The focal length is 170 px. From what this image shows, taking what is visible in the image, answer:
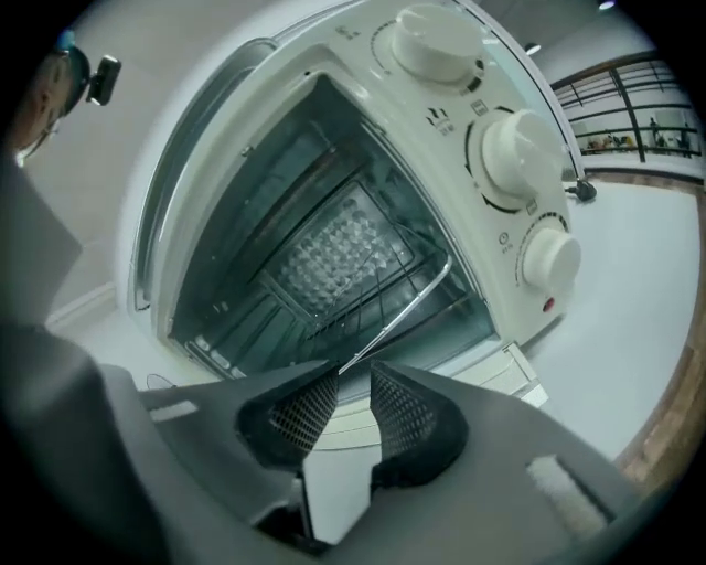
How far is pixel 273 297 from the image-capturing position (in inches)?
13.80

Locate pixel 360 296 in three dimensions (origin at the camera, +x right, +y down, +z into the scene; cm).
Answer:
(0.9, 3.4, 34.5)

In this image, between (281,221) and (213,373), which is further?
(281,221)

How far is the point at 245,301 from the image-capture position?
11.30 inches

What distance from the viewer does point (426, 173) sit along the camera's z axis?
6.3 cm

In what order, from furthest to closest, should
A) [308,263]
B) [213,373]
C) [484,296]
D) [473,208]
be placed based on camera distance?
[308,263] → [213,373] → [484,296] → [473,208]

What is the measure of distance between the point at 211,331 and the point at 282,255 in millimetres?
201

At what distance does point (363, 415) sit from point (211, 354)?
223 mm

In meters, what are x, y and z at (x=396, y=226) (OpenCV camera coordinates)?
(0.075, -0.098, 0.295)

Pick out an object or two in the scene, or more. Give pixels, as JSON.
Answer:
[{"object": "wire rack", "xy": [407, 306]}]

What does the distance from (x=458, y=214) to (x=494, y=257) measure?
31 millimetres

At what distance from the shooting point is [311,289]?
0.37 m

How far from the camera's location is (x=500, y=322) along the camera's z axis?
94 mm

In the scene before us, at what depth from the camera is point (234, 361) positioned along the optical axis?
209 mm

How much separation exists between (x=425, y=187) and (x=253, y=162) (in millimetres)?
98

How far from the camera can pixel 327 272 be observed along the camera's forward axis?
0.35 meters

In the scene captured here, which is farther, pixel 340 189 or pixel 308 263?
pixel 308 263

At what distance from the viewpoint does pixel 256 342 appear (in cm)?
26.2
